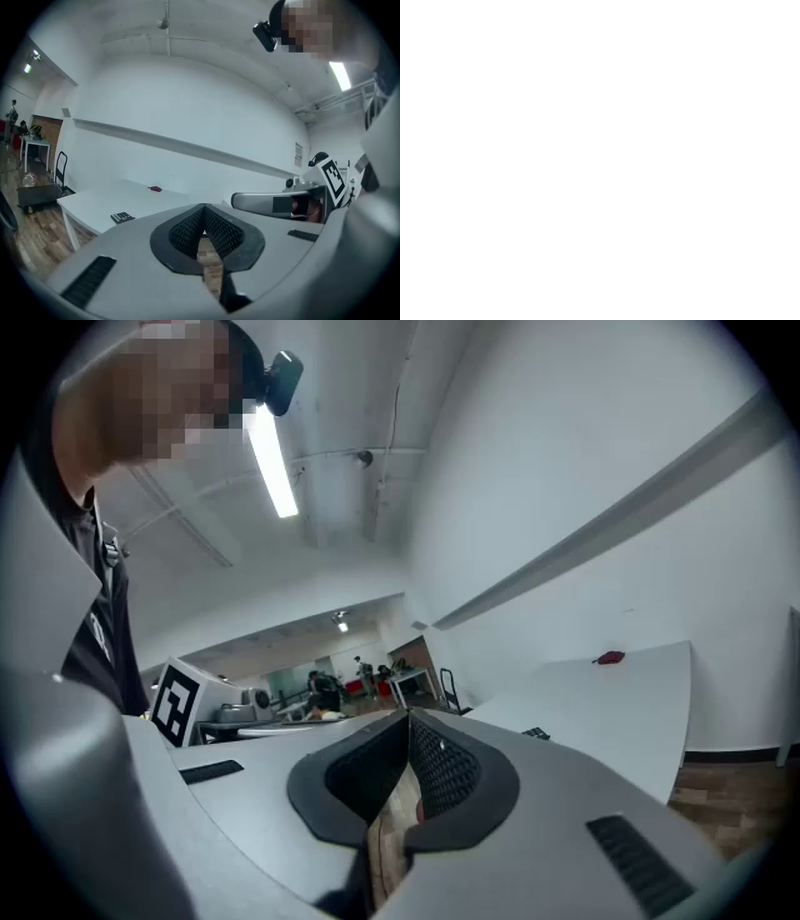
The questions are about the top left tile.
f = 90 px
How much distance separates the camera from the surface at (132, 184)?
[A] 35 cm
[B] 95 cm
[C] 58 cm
[B]
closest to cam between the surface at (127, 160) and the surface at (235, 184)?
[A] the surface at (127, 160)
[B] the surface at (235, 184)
[A]
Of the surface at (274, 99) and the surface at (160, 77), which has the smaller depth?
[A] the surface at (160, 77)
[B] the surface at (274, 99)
[A]
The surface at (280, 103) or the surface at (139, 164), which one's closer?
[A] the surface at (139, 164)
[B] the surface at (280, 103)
[A]
